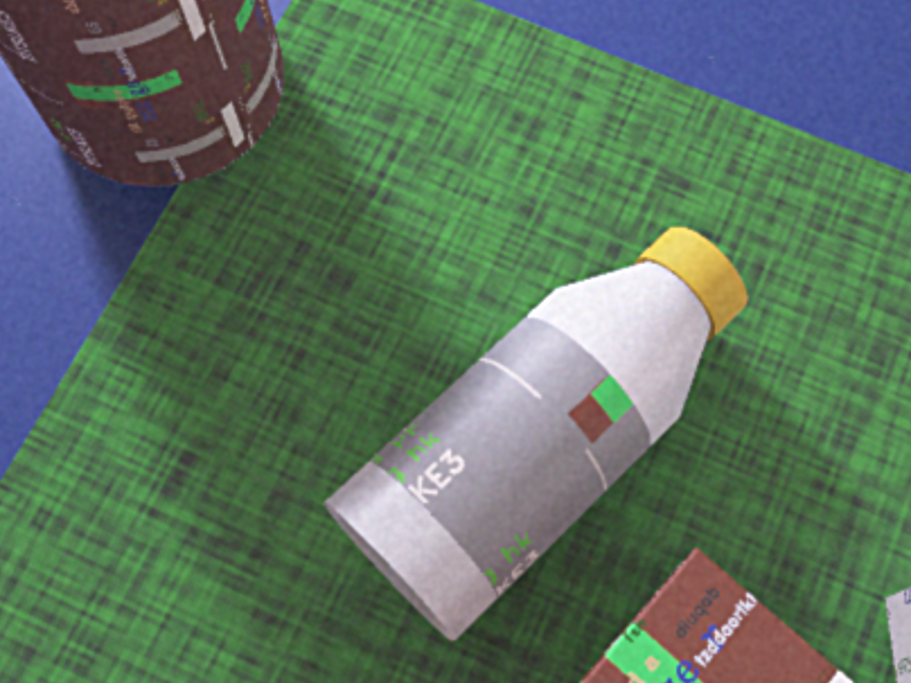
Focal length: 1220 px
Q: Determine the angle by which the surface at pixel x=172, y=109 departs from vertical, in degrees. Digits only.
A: 0
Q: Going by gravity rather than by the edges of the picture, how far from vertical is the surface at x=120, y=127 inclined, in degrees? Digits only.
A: 0
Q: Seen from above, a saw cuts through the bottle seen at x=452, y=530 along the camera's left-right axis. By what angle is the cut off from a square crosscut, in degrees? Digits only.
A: 49
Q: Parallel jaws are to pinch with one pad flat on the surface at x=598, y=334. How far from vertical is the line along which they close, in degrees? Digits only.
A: 7
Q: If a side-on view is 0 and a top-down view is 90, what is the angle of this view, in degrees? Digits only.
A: 70
